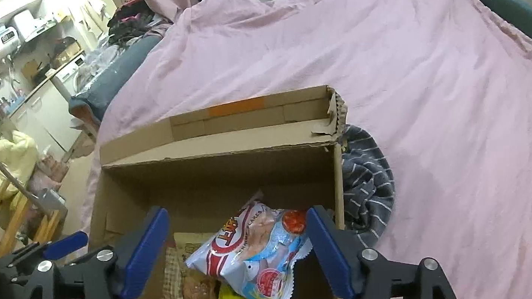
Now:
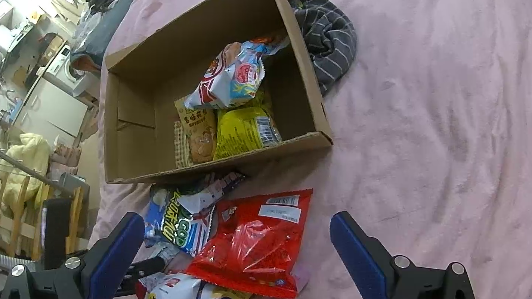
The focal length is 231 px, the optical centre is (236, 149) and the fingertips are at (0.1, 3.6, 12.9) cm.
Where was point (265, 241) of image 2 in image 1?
out of view
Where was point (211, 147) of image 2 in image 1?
out of view
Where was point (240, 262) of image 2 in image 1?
out of view
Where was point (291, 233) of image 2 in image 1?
out of view
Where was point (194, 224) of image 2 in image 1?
out of view
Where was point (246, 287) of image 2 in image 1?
out of view
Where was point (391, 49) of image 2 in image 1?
[428, 229]
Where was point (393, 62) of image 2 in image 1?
[426, 250]
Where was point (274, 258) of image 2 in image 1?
out of view
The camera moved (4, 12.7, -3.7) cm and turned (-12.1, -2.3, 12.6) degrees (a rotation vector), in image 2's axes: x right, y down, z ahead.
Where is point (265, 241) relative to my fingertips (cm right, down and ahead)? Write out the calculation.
Match in image 1: out of view, so can't triangulate
Estimated depth ~ 18.1 cm
Right of the camera ~ 2.4 cm
Down from the camera ~ 7.7 cm
From the fingertips = (right, down, depth) - fingertips = (2.4, 7.7, 18.1) - (0.1, 3.6, 12.9) = (2.3, 4.1, 5.2) cm
Between the fingers? no
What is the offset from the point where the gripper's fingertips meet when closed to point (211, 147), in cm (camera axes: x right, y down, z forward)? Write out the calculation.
Match in image 1: out of view, so can't triangulate
Estimated depth ~ 28.9 cm
Right of the camera = (x - centre x) * depth / focal length = (211 - 236) * 28.9 / 231 = -3.1 cm
Down from the camera = (y - centre y) * depth / focal length = (147 - 149) * 28.9 / 231 = -0.3 cm
From the fingertips = (right, down, depth) - fingertips = (-3.1, -0.3, 28.9) - (0.1, 3.6, 12.9) = (-3.2, -3.9, 16.0) cm
Between the fingers? no
